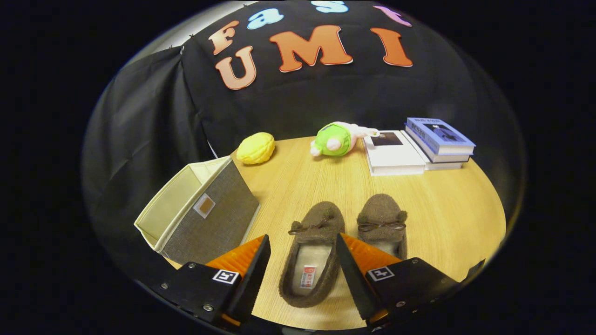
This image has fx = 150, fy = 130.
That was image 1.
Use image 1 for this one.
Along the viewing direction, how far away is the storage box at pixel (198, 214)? 7.8 in
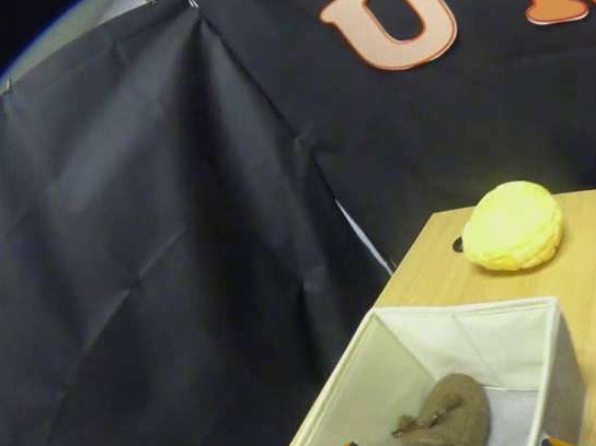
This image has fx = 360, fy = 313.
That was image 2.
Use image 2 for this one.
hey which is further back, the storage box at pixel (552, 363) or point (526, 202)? Point (526, 202)
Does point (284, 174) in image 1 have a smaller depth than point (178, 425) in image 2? Yes
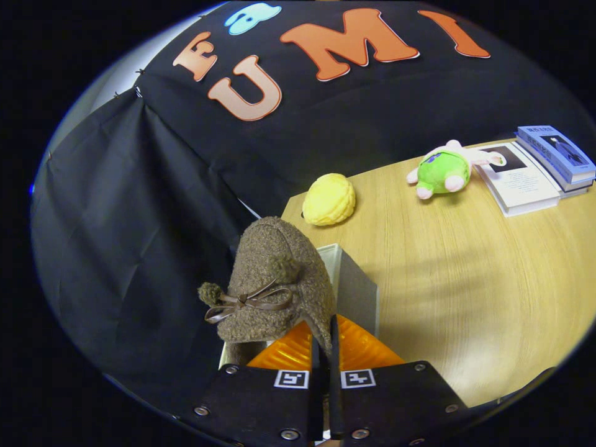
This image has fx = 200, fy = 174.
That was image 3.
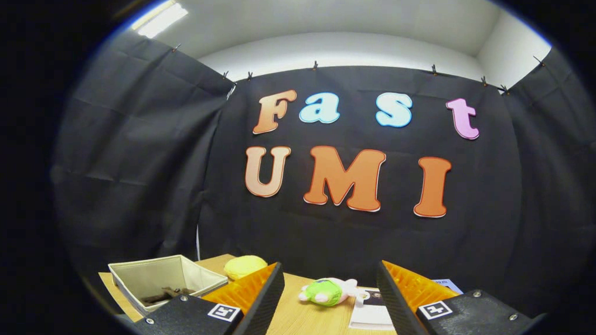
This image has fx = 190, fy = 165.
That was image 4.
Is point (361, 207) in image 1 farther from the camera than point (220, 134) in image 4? No
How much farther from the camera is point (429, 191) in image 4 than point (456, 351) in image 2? 15.2 in
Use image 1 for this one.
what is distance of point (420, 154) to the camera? 14.1 in
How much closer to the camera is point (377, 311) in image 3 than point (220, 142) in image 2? 24.9 in
